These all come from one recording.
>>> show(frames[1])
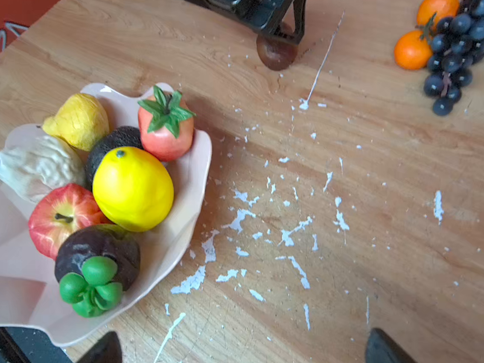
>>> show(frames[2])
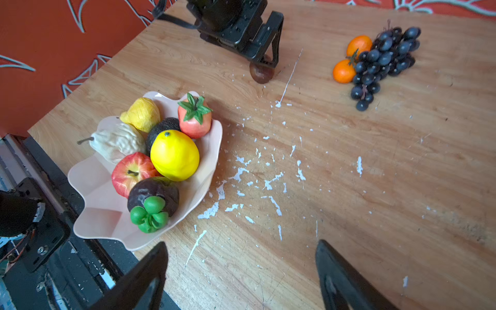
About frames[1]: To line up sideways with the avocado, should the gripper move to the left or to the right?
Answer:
left
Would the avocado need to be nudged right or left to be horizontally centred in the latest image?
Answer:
right
